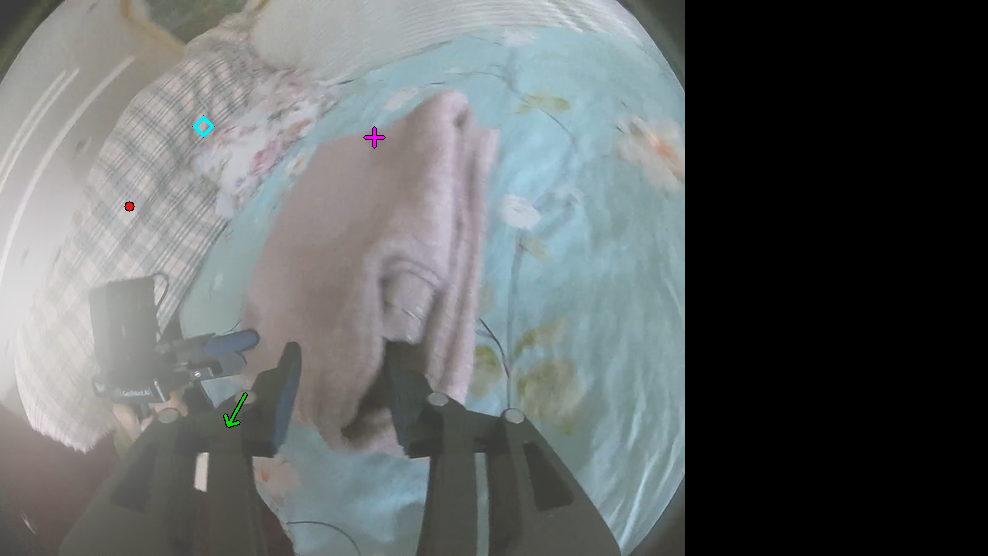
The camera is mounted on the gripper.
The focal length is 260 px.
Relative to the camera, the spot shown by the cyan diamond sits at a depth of fifty-seven centimetres.
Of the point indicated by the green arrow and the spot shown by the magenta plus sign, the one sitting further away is the spot shown by the magenta plus sign.
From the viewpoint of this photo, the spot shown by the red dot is forty-five centimetres away.
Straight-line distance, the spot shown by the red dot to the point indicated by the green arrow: sixty-four centimetres.
